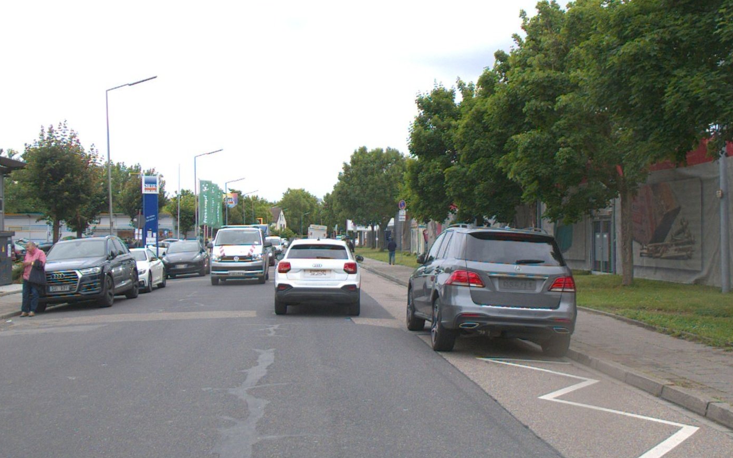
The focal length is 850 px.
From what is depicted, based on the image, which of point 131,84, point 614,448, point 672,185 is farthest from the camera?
point 131,84

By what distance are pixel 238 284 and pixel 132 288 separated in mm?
5843

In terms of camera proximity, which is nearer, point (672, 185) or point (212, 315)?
point (212, 315)

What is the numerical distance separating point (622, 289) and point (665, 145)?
8.21 m

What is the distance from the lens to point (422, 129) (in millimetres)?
42175

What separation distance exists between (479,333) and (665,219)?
1689 cm

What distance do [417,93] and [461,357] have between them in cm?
3365

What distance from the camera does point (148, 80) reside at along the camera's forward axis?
39.7m

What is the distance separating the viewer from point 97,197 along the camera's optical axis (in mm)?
46694

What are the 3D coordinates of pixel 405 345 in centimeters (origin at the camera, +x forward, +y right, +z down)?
(1265, 59, 166)

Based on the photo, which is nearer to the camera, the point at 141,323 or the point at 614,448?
the point at 614,448

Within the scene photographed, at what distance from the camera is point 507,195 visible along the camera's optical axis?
1416 inches

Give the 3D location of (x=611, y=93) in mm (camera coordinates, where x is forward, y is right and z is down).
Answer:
(17094, 4910, -2579)

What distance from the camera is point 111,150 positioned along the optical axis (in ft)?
130

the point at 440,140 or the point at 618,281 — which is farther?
the point at 440,140

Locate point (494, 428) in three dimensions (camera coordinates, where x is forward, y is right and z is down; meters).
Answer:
(7.14, 1.08, 1.60)

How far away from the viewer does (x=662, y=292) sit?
21.2 m

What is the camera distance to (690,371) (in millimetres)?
10322

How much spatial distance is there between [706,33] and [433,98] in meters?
29.4

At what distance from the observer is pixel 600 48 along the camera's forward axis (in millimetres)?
16945

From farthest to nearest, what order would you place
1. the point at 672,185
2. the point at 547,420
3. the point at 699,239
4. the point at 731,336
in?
the point at 672,185
the point at 699,239
the point at 731,336
the point at 547,420

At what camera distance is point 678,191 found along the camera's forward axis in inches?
1011

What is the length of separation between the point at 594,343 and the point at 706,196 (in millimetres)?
12948
